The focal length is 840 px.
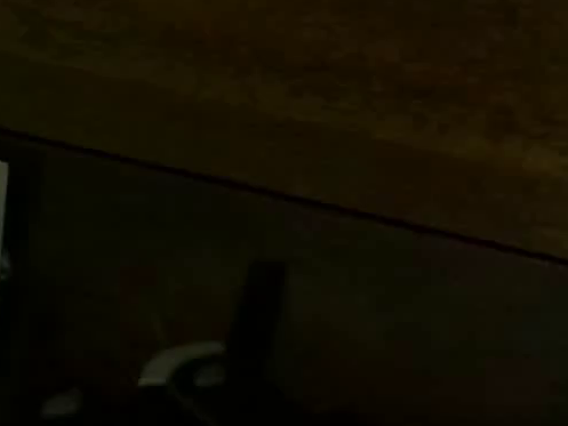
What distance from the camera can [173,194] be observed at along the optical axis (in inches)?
17.25

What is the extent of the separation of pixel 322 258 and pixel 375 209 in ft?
0.125

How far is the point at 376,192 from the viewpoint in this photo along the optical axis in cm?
41.4

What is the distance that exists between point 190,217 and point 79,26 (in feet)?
0.360

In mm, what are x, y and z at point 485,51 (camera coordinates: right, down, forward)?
(94, -76, 385)

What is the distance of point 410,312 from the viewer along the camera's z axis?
428mm

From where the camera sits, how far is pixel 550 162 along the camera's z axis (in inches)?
15.42

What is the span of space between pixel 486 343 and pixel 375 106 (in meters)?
0.134

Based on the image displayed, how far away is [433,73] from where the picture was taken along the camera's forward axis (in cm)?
39.3

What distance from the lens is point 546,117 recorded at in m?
0.386

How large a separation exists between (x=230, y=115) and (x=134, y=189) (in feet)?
0.216

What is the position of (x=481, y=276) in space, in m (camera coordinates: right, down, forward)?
(0.099, 0.032, 0.413)

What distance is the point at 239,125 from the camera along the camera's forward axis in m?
0.420

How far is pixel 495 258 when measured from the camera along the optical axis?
409 mm

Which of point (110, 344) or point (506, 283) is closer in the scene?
point (506, 283)

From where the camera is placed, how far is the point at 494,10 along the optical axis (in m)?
0.379

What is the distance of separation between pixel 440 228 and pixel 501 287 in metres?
0.043

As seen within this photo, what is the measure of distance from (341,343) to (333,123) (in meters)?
0.117

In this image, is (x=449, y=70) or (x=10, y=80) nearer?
(x=449, y=70)

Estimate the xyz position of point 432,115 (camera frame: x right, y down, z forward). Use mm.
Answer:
(72, -47, 398)

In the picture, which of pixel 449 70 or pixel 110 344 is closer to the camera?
pixel 449 70
